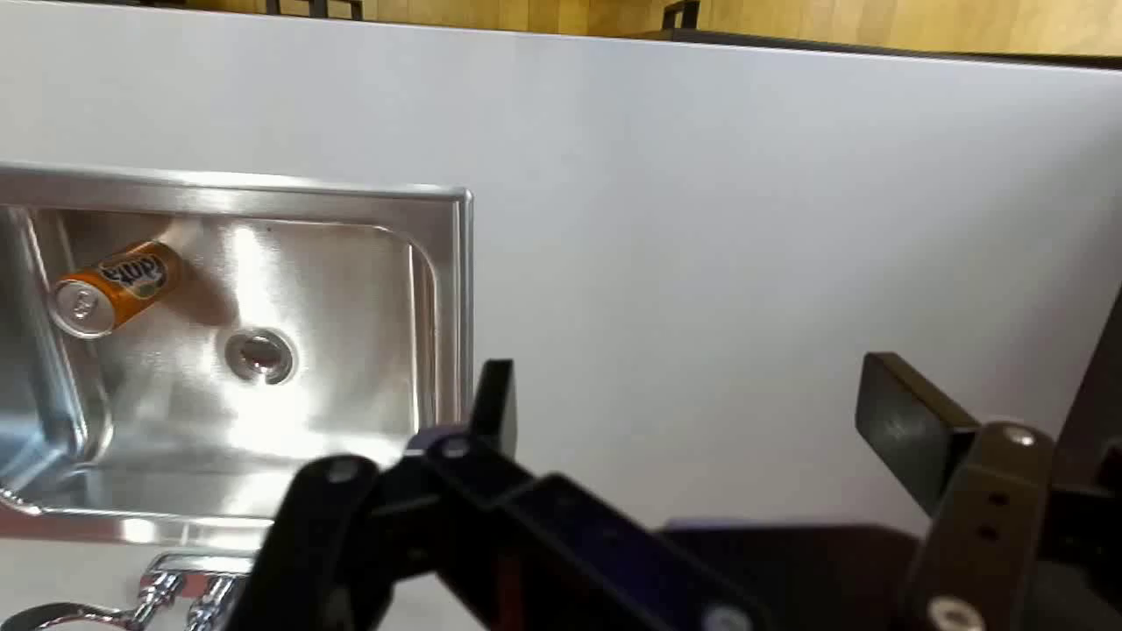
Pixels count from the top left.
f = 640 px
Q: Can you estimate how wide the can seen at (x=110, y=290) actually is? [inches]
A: 2.2 inches.
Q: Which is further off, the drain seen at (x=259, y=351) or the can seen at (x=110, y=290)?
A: The drain.
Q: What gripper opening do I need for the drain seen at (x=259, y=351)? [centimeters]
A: 6.9 centimeters.
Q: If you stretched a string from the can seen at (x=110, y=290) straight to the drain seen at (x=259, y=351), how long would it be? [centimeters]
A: 16.2 centimeters.
